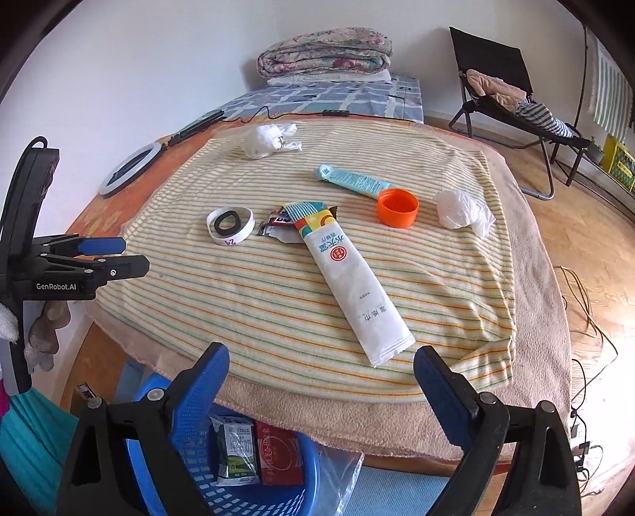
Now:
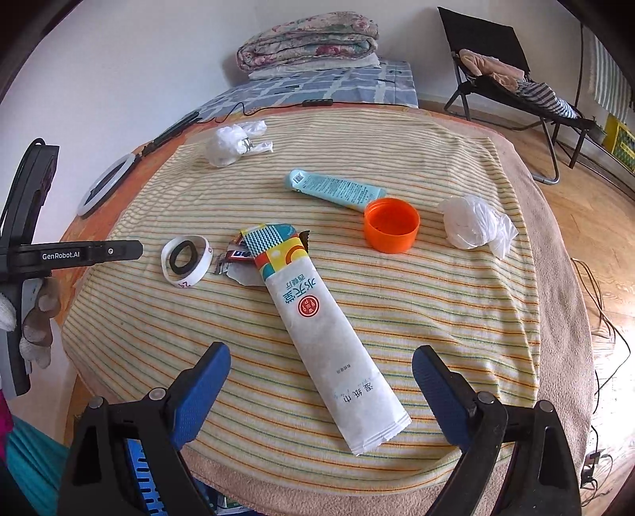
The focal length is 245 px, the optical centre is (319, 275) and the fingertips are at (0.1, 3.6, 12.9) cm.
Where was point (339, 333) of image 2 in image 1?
[361, 272]
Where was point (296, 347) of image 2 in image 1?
[328, 283]
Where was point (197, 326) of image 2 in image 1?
[241, 272]
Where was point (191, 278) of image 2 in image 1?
[236, 237]
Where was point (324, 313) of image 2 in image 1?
[350, 258]
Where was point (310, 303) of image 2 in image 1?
[339, 251]
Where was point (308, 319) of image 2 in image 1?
[337, 262]
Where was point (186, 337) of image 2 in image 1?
[230, 282]
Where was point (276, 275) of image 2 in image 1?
[313, 233]
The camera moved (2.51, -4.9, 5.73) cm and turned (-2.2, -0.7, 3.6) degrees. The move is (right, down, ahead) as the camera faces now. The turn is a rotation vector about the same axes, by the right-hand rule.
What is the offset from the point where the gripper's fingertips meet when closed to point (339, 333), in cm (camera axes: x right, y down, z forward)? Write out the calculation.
In image 1: (361, 272)
Lens distortion: small
With the camera's turn undone = (361, 272) rotated by (2.2, 0.7, -3.6) degrees = (364, 260)
Shift in y = 260 - 333 = -73 px
Pixels from centre = 260 - 275 = -15 px
Depth = (focal length * move down - pixels from centre * move ahead) / shift = (245 * (-4.9) - (-15) * 5.73) / (-73) = (-1200.5 - (-85.95)) / (-73) = -1114.55 / (-73) = 15.3 cm
Right of the camera = (x - centre x) * depth / focal length = (339 - 319) * 15.3 / 245 = 1.2 cm
Down from the camera = (y - centre y) * depth / focal length = (333 - 275) * 15.3 / 245 = 3.6 cm
From the fingertips = (right, down, depth) - fingertips = (1.2, 3.6, 15.3) - (0.1, 3.6, 12.9) = (1.1, 0.0, 2.4) cm
Between the fingers? no
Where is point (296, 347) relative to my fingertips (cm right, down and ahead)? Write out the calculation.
In image 1: (328, 283)
Lens distortion: small
With the camera's turn undone = (328, 283) rotated by (2.2, 0.7, -3.6) degrees = (331, 273)
Shift in y = 273 - 347 = -74 px
Pixels from centre = 273 - 275 = -2 px
Depth = (focal length * move down - pixels from centre * move ahead) / shift = (245 * (-4.9) - (-2) * 5.73) / (-74) = (-1200.5 - (-11.46)) / (-74) = -1189.04 / (-74) = 16.1 cm
Right of the camera: about -1.5 cm
Down from the camera: about 4.9 cm
From the fingertips = (right, down, depth) - fingertips = (-1.5, 4.9, 16.1) - (0.1, 3.6, 12.9) = (-1.6, 1.3, 3.2) cm
Between the fingers? no
